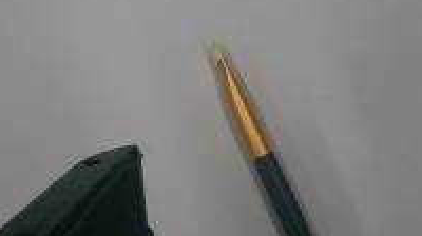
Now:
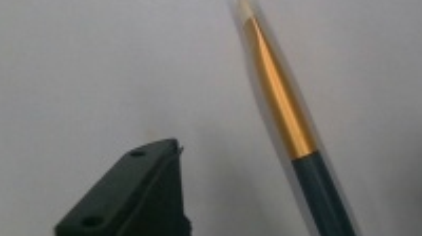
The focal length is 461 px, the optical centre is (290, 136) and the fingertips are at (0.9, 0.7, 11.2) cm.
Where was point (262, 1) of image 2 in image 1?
[229, 47]
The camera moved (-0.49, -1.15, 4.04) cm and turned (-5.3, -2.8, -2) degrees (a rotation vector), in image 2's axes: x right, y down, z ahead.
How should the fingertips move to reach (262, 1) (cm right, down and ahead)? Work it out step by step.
Match in image 1: (229, 47)
Lens distortion: small
Corrected for the turn = (229, 47) rotated by (5.3, 2.8, 2) degrees = (255, 1)
Disparity in x = 255 - 262 = -7 px, too small to triangulate
Depth ~ 11.8 cm
Right of the camera = (x - centre x) * depth / focal length = (262 - 290) * 11.8 / 461 = -0.7 cm
Down from the camera = (y - centre y) * depth / focal length = (1 - 136) * 11.8 / 461 = -3.5 cm
From the fingertips = (right, down, depth) - fingertips = (-0.7, -3.5, 11.8) - (0.9, 0.7, 11.2) = (-1.6, -4.2, 0.6) cm
Would the fingertips close on that exact spot? no
